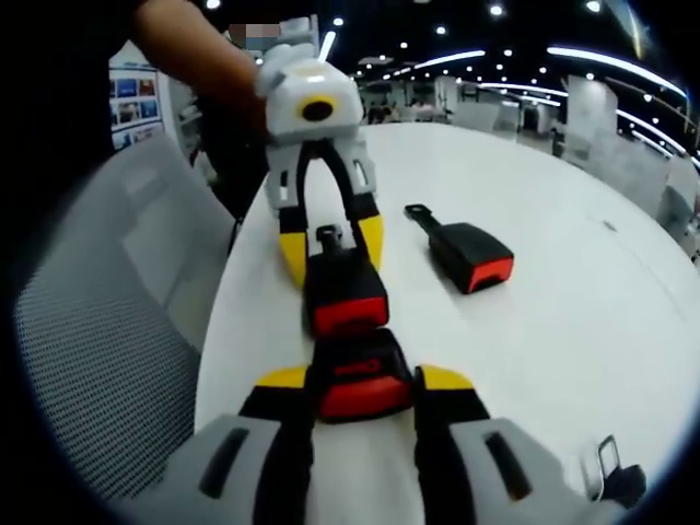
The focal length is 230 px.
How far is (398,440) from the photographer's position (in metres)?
0.093

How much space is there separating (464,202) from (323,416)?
0.304m

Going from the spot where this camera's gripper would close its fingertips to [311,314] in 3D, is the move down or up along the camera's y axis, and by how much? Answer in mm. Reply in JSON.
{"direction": "up", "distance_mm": 35}

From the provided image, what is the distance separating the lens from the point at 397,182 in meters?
0.368

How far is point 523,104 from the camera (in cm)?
314.8

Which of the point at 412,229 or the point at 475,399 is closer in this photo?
the point at 475,399

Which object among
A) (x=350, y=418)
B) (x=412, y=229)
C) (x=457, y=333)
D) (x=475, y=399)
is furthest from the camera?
(x=412, y=229)

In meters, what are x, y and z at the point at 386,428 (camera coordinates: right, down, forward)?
(0.015, 0.083, 0.099)

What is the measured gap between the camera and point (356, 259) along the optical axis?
0.170 metres

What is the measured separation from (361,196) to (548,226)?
0.864 ft

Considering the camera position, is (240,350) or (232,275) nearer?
(240,350)

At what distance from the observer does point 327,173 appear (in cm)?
44.8

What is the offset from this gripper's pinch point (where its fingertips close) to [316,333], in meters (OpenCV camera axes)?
(-0.028, -0.024, 0.004)

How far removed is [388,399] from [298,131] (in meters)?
0.183

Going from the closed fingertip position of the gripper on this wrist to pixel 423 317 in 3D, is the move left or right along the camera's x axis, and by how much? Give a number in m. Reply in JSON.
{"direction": "right", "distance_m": 0.042}

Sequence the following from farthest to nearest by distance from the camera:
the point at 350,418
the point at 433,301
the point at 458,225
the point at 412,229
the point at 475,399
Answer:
the point at 412,229
the point at 458,225
the point at 433,301
the point at 350,418
the point at 475,399

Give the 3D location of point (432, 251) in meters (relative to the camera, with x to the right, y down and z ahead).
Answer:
(0.069, -0.016, 0.204)

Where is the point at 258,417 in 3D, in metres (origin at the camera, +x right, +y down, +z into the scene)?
(-0.033, 0.050, 0.060)

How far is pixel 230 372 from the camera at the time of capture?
0.129 m

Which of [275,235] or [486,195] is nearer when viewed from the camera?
[275,235]

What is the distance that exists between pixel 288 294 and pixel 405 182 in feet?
0.924

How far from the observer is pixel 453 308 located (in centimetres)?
15.6

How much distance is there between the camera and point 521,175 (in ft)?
1.318

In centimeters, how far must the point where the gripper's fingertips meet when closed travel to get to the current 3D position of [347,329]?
2.9

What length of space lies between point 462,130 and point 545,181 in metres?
0.877

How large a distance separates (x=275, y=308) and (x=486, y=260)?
164 millimetres

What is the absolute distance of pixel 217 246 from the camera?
25.4cm
